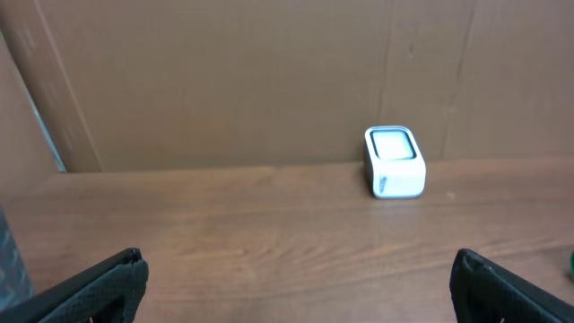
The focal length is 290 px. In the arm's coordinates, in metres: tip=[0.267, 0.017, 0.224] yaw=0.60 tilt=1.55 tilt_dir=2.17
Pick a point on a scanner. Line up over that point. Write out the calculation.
Scanner: pixel (394, 161)
Spot straight below the gripper: below the picture
Offset right in the picture ≈ 0.177 m
Offset up in the picture ≈ 0.376 m
Picture right, in the arm's axes = (cos(yaw), sin(yaw)) = (cos(0.60), sin(0.60)) = (0.825, 0.565)
Picture up, in the arm's axes = (-sin(yaw), cos(yaw)) = (-0.565, 0.825)
Move = offset right · picture right + offset up · picture up = 0.177 · (0.825, 0.565) + 0.376 · (-0.565, 0.825) = (-0.066, 0.410) m
Target = tip + move = (0.267, 0.017) + (-0.066, 0.410) = (0.201, 0.427) m
Length of the move = √((-0.066)² + 0.410²) = 0.415 m
Lined up already (within 0.02 m)? 0.415 ≥ 0.02, so no
